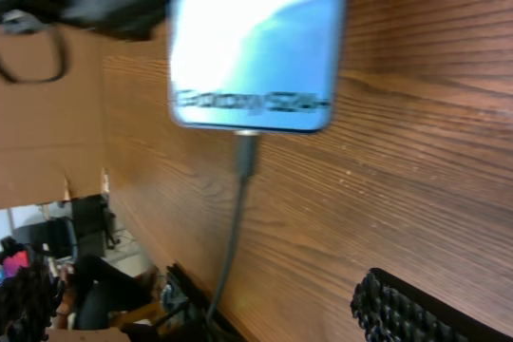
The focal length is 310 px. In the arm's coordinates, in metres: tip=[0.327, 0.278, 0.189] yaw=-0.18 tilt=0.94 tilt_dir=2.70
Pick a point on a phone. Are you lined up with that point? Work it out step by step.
Phone: at (256, 47)
Going straight down, the gripper lands at: (444, 184)
Offset right in the image: about -0.037 m
Offset up in the image: about 0.078 m
Image right, in the arm's axes = (cos(yaw), sin(yaw)) = (cos(-0.18), sin(-0.18)) = (0.984, -0.179)
Image up, in the arm's axes = (-sin(yaw), cos(yaw)) = (0.179, 0.984)
Move = offset right * image right + offset up * image up = -0.037 * (0.984, -0.179) + 0.078 * (0.179, 0.984) = (-0.022, 0.083) m
Goal = tip + move = (0.327, 0.278) + (-0.022, 0.083) = (0.305, 0.361) m
Distance to move = sqrt((-0.022)^2 + 0.083^2) = 0.086 m
Lined up (within 0.02 m)? 0.086 >= 0.02, so no
